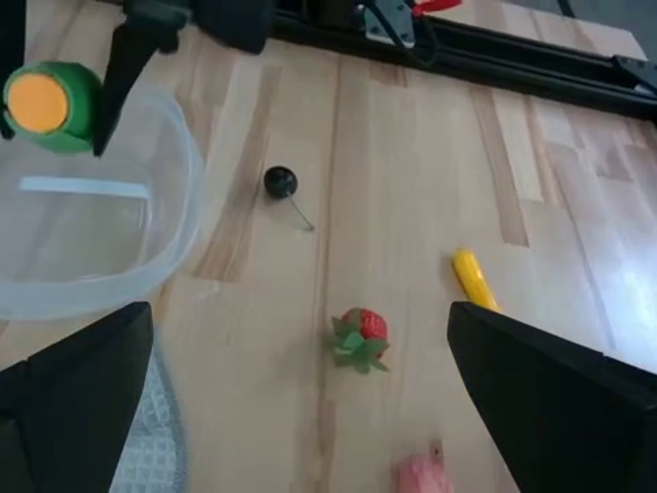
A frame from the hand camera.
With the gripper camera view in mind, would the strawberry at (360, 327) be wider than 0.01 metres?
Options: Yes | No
Yes
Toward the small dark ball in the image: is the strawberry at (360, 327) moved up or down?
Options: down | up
up
